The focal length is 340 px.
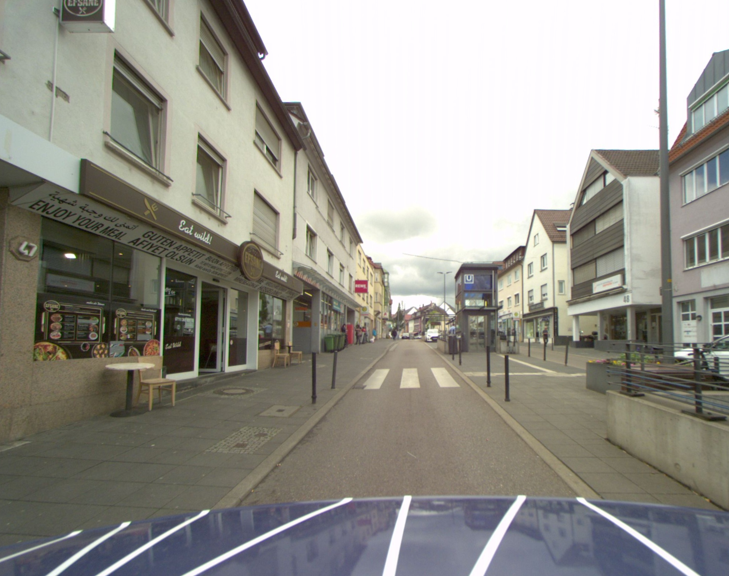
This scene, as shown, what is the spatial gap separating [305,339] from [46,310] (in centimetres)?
1326

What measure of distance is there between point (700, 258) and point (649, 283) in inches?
172

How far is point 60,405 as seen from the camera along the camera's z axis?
4.99 meters

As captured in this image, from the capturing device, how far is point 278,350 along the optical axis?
12000 millimetres

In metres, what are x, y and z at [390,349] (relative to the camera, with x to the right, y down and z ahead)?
(1.96, 4.39, 23.47)

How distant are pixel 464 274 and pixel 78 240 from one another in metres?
16.3

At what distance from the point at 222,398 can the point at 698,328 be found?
59.8ft

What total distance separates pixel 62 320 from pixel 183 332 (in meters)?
2.85

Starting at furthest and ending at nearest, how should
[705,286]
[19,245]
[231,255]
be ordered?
[705,286] > [231,255] > [19,245]

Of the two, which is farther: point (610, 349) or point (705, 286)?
point (610, 349)

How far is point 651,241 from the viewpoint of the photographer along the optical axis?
17.6 metres

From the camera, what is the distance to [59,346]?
5094 millimetres

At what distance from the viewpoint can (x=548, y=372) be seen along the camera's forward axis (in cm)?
1064

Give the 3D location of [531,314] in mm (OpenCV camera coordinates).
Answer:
(17567, 2740, 33070)

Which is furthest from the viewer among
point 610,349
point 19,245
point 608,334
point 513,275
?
point 513,275

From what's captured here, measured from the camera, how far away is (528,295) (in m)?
34.3

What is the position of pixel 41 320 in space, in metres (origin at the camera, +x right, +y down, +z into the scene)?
(-4.10, 0.46, 4.93)

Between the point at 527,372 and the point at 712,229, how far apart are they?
10670 mm

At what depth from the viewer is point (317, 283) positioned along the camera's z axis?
1746 centimetres

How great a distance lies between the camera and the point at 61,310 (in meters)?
5.16

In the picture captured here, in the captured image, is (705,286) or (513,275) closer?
(705,286)

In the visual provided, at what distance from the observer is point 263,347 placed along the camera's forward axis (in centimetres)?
1133

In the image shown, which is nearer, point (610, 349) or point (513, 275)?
point (610, 349)
